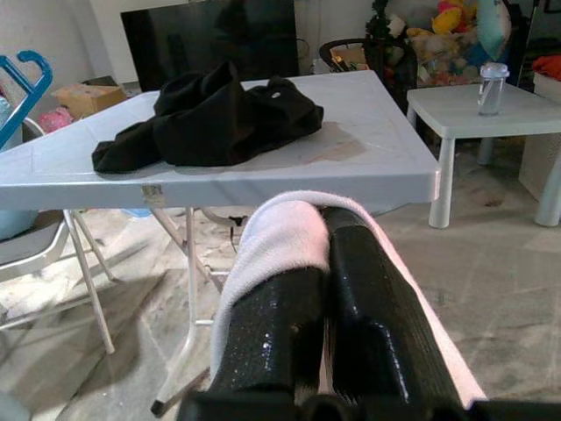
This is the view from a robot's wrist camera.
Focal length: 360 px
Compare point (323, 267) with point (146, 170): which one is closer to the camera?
Point (323, 267).
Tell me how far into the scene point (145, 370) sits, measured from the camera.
Roughly 105.4 cm.
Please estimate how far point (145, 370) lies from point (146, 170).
Roughly 79.7 cm.
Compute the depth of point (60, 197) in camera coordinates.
Roughly 49.9 cm.
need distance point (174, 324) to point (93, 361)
Roughly 25.7 cm.
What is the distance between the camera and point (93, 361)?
Roughly 110.1 cm.
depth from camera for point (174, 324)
Roughly 119.4 cm.
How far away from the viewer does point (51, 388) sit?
Roughly 104.1 cm.
